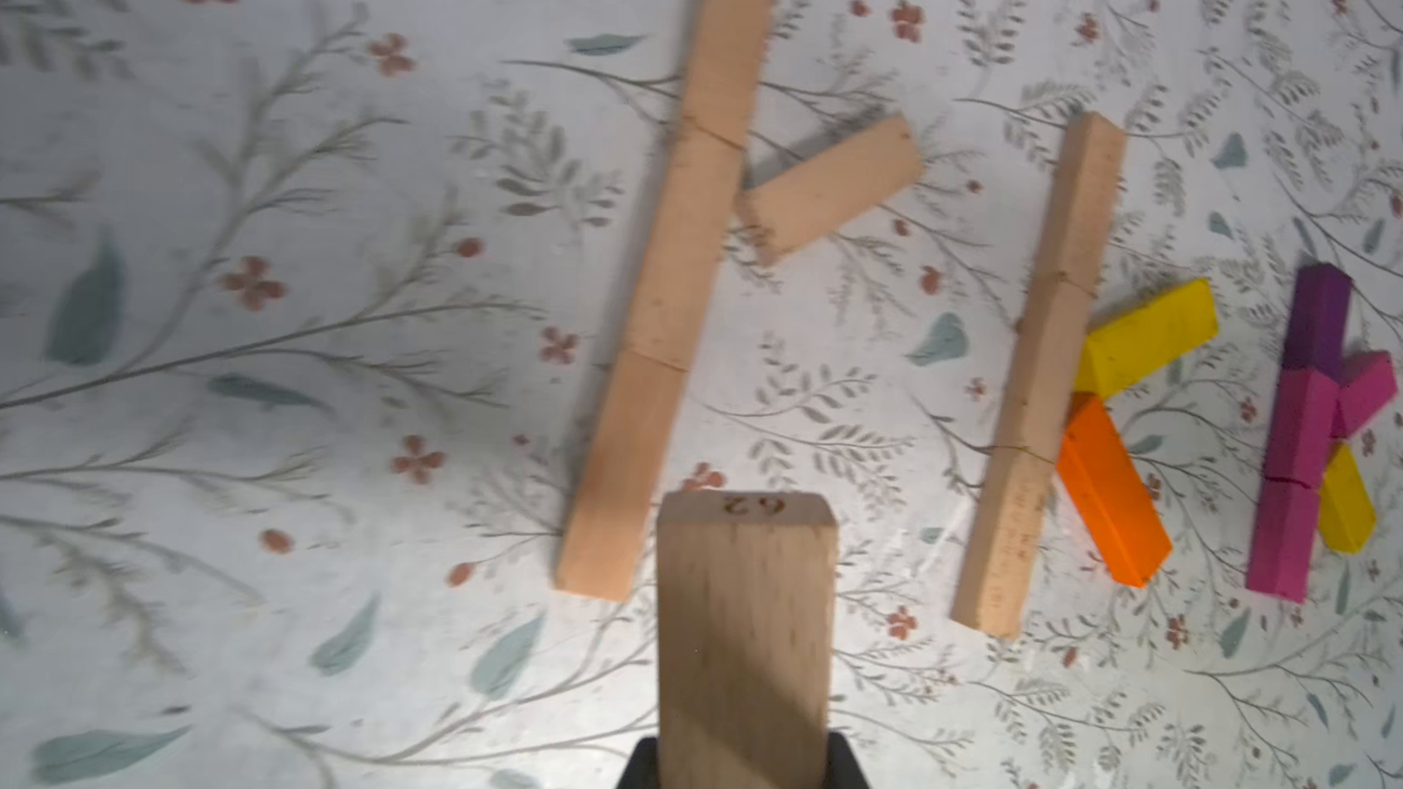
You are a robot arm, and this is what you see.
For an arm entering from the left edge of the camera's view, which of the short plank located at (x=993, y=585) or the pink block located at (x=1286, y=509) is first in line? The short plank
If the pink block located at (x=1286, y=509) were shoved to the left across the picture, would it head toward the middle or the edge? The middle
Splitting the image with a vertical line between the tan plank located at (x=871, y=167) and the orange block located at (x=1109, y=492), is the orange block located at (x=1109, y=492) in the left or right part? Right
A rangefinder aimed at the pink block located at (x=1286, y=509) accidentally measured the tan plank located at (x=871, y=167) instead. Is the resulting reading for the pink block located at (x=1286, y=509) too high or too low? Too low
